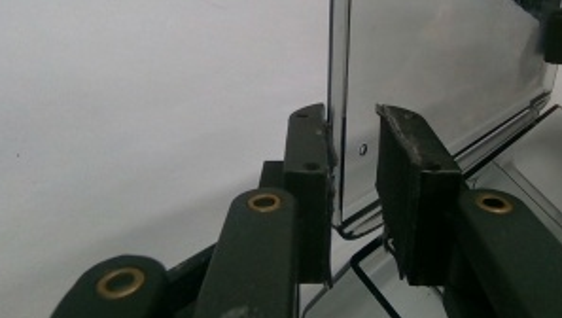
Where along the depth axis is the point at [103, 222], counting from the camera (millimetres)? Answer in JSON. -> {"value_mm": 130}
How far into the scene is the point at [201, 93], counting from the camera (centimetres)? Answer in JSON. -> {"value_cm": 17.9}
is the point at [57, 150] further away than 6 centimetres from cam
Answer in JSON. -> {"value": true}
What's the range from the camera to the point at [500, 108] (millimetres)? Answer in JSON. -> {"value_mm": 179}
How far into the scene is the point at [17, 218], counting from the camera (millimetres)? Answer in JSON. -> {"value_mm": 122}
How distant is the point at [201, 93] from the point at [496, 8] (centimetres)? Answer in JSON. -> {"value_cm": 12.3}
